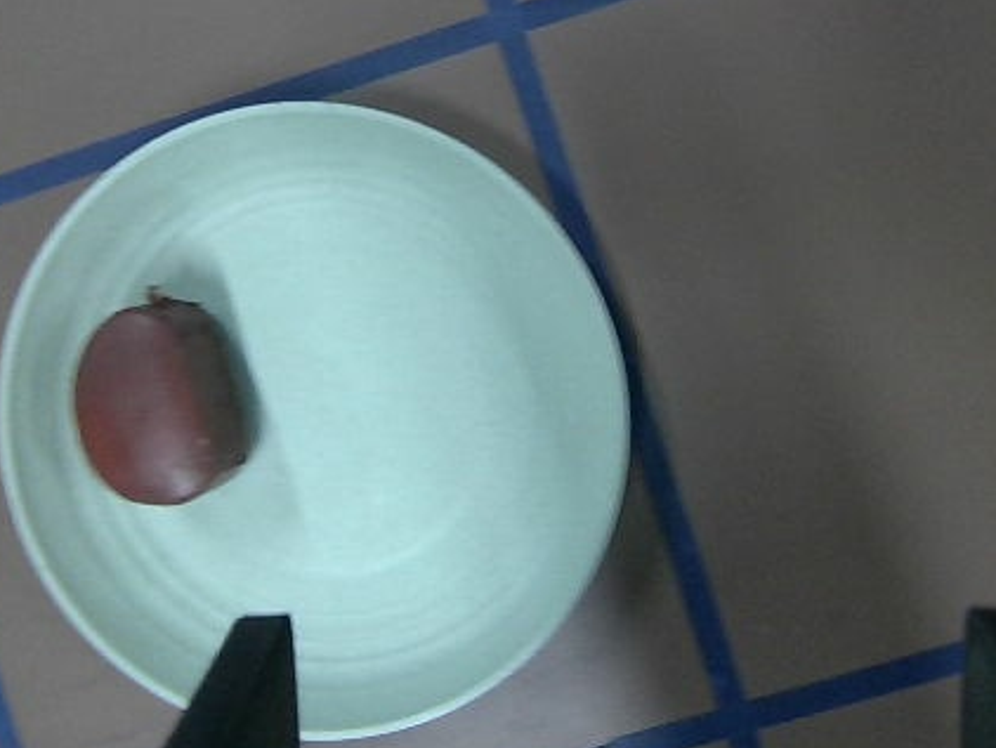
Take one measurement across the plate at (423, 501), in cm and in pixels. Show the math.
Real size ≈ 20.8 cm
Edge pixels: (4, 337), (619, 496)
Size in the image = √((619 - 4)² + (496 - 337)²) = 635 px
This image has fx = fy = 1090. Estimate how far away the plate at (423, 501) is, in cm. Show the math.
Distance = focal length · real size / size in the image = 1090 · 20.8 / 635 = 35.7 cm
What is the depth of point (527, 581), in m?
0.35
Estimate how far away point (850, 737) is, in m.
0.35
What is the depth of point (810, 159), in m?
0.36
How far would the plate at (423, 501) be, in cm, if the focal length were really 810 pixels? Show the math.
Distance = focal length · real size / size in the image = 810 · 20.8 / 635 = 26.5 cm
